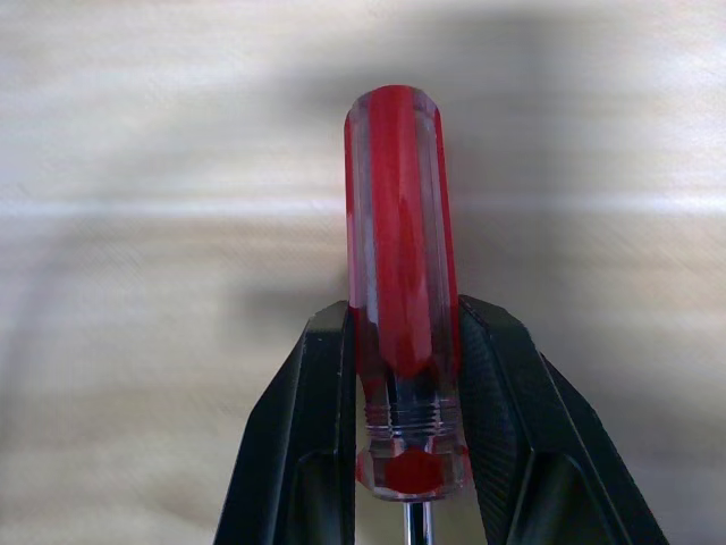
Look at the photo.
the red-handled screwdriver at (398, 305) tip-to-tip length:
83 mm.
the red-handled screwdriver at (398, 305) real width:
22 mm.
